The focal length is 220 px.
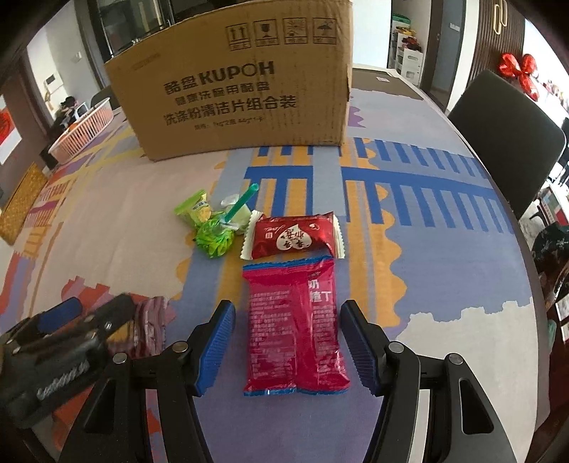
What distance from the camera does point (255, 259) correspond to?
14.1cm

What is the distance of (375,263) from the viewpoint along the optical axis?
0.453 ft

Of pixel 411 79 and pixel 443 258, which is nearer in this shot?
pixel 443 258

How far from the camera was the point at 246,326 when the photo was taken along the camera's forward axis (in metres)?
0.12

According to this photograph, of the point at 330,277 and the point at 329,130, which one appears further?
the point at 329,130

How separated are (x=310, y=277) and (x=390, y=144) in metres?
0.18

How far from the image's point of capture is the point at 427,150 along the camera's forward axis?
19.9cm

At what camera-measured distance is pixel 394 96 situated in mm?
287

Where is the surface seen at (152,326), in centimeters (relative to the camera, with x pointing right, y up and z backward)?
(-9.5, -5.7, -12.5)

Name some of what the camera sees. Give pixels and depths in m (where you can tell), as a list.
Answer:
- magenta snack bag (293,324): 0.109 m
- large KUPOH cardboard box (242,86): 0.146 m
- patterned tablecloth (427,214): 0.155 m
- red heart-print pack (293,237): 0.132 m
- dark chair (505,142)

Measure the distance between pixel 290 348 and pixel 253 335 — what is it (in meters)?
0.02

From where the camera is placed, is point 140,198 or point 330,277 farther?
point 140,198

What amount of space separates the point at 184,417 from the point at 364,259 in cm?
13.3

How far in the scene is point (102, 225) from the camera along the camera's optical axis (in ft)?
0.60

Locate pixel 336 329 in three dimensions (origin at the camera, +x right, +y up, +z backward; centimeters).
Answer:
(2.6, -4.5, -10.8)

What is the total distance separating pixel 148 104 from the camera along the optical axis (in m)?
0.15

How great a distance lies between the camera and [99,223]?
7.28 inches

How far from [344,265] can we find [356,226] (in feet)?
0.11
